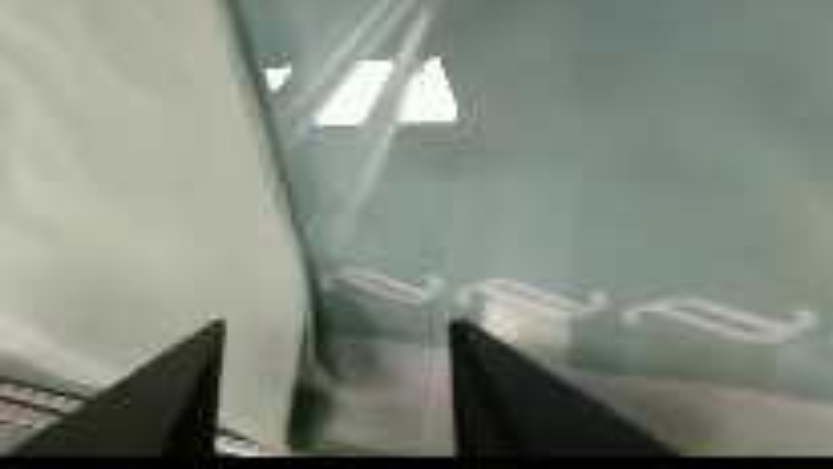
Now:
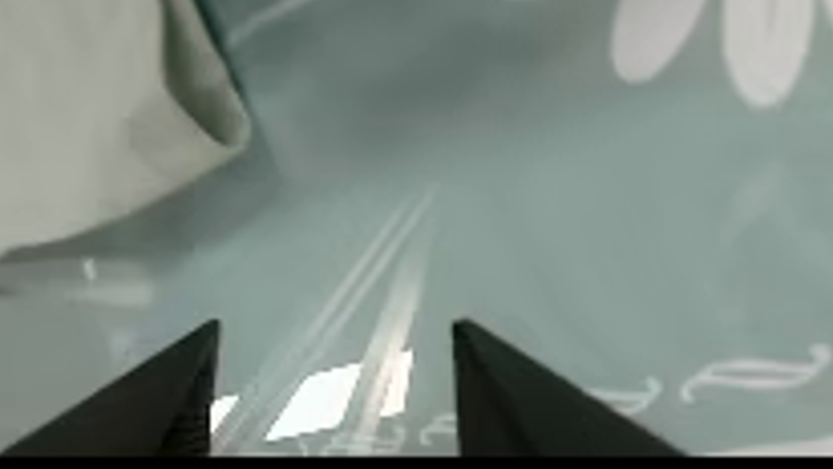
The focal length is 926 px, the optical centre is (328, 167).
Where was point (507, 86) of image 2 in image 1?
out of view
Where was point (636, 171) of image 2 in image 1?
out of view
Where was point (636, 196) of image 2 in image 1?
out of view
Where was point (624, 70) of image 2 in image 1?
out of view
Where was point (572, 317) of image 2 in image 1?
out of view
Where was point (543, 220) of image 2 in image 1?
out of view
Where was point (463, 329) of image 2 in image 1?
on the gripper
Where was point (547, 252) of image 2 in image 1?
out of view
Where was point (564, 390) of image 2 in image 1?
on the gripper
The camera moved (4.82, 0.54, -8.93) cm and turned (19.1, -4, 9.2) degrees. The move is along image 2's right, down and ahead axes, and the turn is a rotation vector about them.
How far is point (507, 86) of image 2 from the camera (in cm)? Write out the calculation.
Match in image 1: out of view, so can't triangulate
Depth by eye: about 20.3 cm
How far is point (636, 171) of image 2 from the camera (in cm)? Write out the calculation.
Match in image 1: out of view, so can't triangulate
Depth by eye: about 20.0 cm
